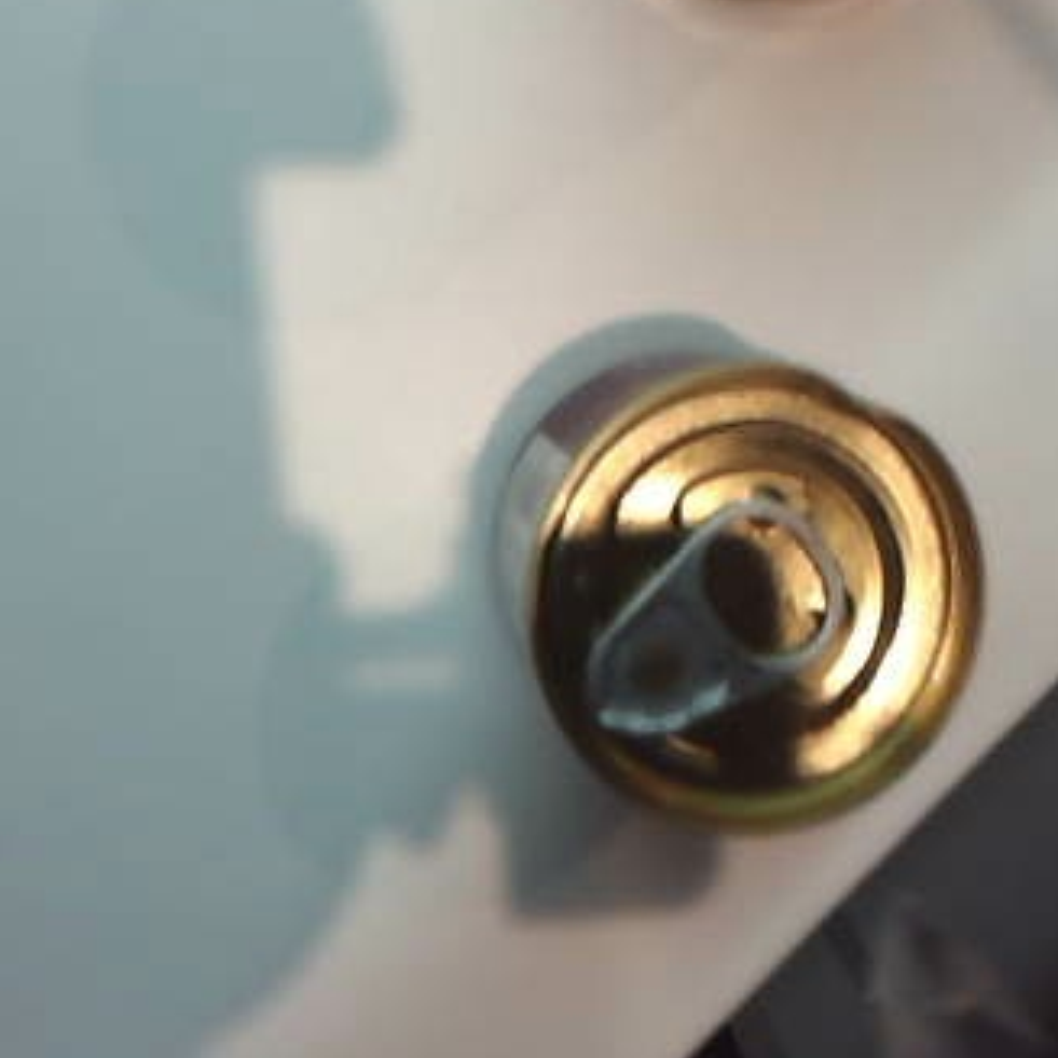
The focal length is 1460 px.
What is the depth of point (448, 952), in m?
0.205
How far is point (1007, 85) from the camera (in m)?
0.207
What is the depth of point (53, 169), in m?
0.188
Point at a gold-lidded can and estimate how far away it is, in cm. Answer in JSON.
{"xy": [739, 554], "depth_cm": 17.1}
